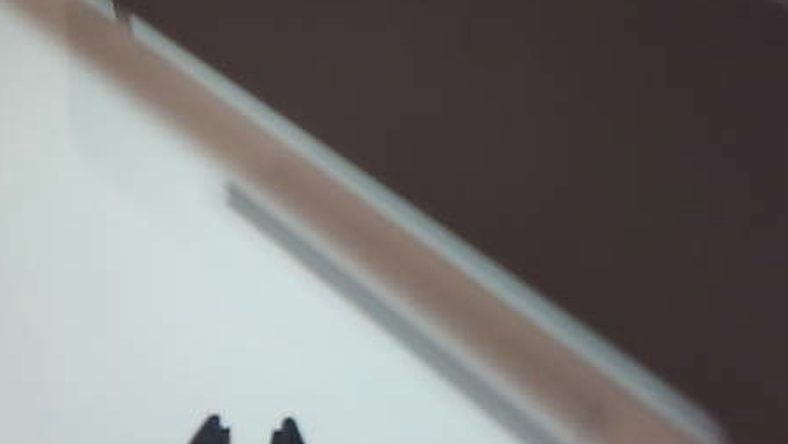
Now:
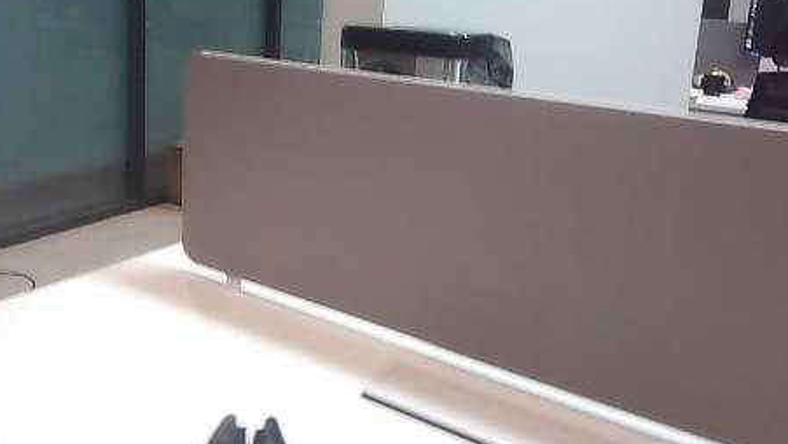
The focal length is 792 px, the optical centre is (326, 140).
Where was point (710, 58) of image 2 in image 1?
out of view
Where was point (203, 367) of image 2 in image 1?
[51, 115]
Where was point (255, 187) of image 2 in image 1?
out of view
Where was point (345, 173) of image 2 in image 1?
out of view
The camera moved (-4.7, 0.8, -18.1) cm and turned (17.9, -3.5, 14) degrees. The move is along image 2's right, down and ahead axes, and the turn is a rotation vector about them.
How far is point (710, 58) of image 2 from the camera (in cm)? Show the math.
In image 1: out of view, so can't triangulate
Depth by eye ≈ 394.4 cm
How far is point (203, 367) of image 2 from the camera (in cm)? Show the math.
In image 1: (51, 115)
Lens distortion: small
With the camera's turn undone = (51, 115) rotated by (-17.9, 3.5, -14) degrees = (124, 429)
Disparity in x = 124 - 203 = -79 px
Pixels from centre = 124 - 326 = -202 px
Depth = (focal length · move right - pixels from centre · move ahead) / disparity = (792 · (-4.7) - (-202) · (-18.1)) / (-79) = (-3722.4 - 3656.2) / (-79) = -7378.6 / (-79) = 93.4 cm
